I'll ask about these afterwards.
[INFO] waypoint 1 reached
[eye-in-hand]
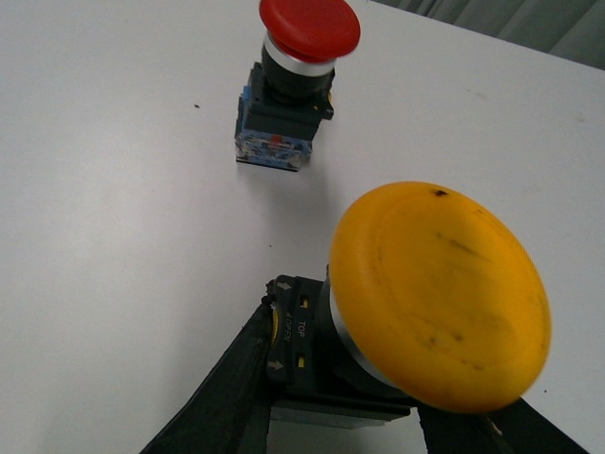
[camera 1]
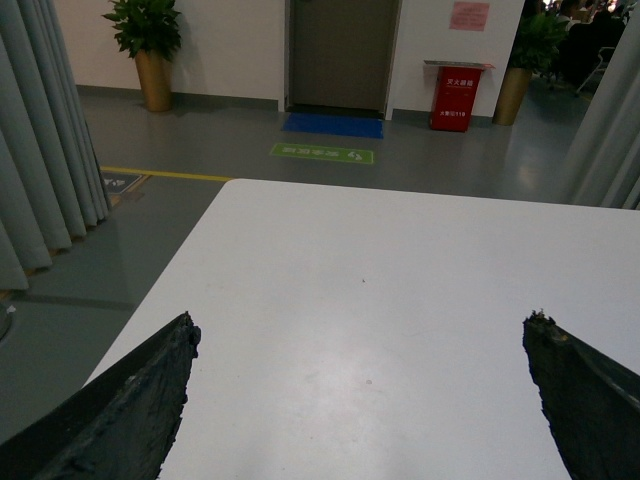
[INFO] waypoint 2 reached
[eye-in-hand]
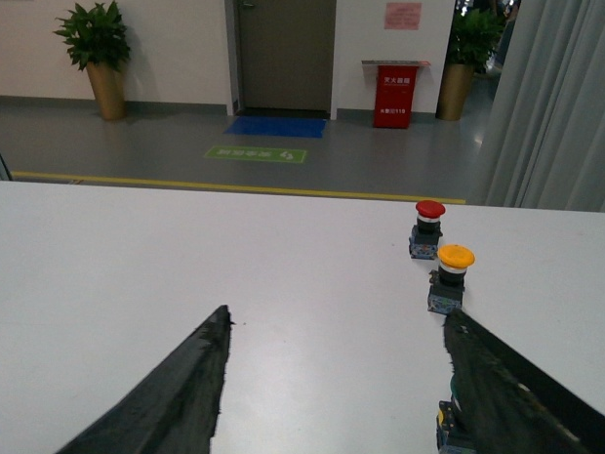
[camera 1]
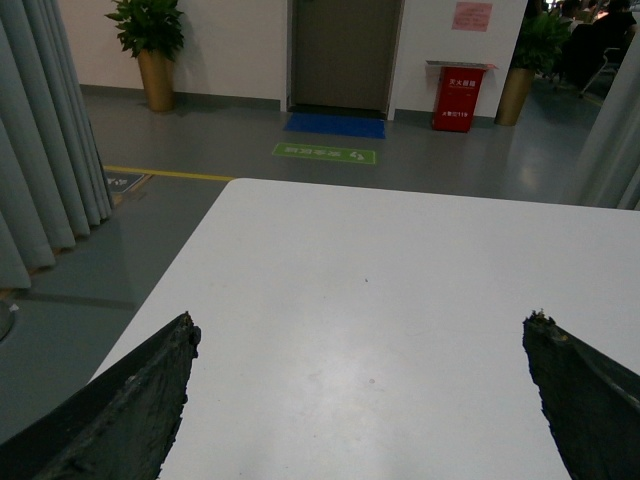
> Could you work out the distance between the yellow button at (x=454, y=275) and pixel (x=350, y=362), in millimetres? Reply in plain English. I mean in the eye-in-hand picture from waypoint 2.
Estimated: 141 mm.
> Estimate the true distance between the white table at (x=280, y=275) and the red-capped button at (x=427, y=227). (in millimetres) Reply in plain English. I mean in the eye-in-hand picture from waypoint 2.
roughly 199 mm
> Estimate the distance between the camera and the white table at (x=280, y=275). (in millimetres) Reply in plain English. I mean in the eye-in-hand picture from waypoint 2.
The white table at (x=280, y=275) sits about 491 mm away.
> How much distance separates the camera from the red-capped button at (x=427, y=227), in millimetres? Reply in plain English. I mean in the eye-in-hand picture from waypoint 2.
502 mm or so.
